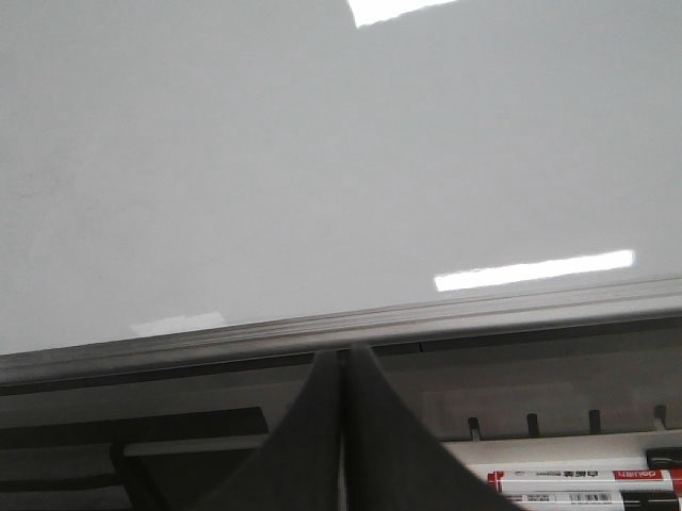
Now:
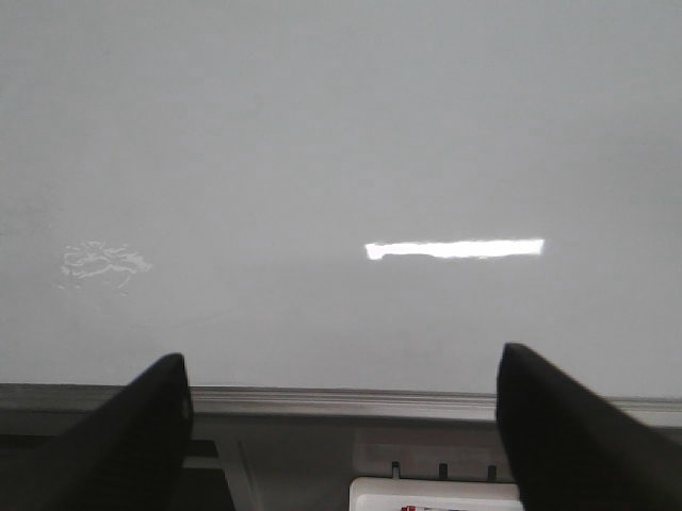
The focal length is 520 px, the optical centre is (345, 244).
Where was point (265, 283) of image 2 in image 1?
[290, 200]
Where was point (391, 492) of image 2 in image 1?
[476, 459]
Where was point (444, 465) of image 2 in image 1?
[534, 416]
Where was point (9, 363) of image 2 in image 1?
[35, 329]
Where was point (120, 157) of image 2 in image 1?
[131, 95]
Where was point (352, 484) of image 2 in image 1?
hidden
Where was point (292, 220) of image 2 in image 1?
[311, 126]
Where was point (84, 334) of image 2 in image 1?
[108, 286]
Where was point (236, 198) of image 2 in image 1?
[249, 114]
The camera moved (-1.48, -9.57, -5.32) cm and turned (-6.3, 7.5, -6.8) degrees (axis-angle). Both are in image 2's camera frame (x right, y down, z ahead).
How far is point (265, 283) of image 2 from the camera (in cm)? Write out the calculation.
In image 1: (290, 200)
Lens distortion: small
With the camera's turn undone = (290, 200) rotated by (6.3, -7.5, 6.8) degrees = (228, 129)
Disparity in y = 129 - 283 = -154 px
Pixels from centre = 129 - 244 = -115 px
Depth = (focal length * move down - pixels from centre * move ahead) / disparity = (520 * (-9.57) - (-115) * (-5.32)) / (-154) = (-4976.4 - 611.8) / (-154) = -5588.2 / (-154) = 36.3 cm
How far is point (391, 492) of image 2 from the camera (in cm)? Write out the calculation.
In image 1: (476, 459)
Lens distortion: small
With the camera's turn undone = (476, 459) rotated by (6.3, -7.5, 6.8) degrees = (381, 400)
Disparity in y = 400 - 492 = -92 px
Pixels from centre = 400 - 244 = 156 px
Depth = (focal length * move down - pixels from centre * move ahead) / disparity = (520 * (-9.57) - 156 * (-5.32)) / (-92) = (-4976.4 - (-829.92)) / (-92) = -4146.48 / (-92) = 45.1 cm
